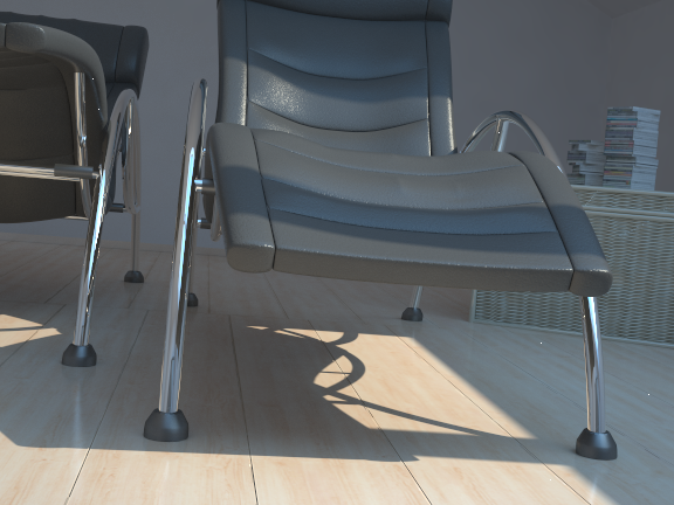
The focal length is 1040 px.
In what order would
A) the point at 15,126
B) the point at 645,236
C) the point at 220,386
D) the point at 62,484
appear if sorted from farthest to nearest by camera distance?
the point at 645,236, the point at 15,126, the point at 220,386, the point at 62,484

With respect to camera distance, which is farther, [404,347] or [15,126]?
[404,347]

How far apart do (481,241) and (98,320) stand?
1.56 metres

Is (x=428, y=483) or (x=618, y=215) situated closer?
(x=428, y=483)

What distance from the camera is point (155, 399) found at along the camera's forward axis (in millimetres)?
2035

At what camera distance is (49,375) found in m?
2.18

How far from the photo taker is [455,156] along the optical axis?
6.90 feet

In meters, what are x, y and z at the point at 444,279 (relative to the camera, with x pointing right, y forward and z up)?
(0.17, 1.64, -0.04)

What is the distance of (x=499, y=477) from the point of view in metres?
1.66

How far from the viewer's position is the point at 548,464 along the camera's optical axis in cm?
176

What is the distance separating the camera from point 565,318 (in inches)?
138

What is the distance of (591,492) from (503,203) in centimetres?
54

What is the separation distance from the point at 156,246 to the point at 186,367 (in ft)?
10.6

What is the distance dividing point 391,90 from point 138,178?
3.63 ft

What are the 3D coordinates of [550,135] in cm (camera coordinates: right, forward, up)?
(120, 577, 66)

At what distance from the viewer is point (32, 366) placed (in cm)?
226

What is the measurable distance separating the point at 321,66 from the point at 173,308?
4.68 feet

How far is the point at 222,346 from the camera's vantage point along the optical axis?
8.88 feet

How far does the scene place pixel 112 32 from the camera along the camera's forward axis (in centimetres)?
372

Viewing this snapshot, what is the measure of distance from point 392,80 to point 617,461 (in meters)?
1.54

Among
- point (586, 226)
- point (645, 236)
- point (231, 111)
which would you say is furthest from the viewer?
point (645, 236)

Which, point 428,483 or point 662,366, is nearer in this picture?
point 428,483

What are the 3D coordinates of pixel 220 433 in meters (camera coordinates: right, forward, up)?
(-0.20, 1.81, -0.31)
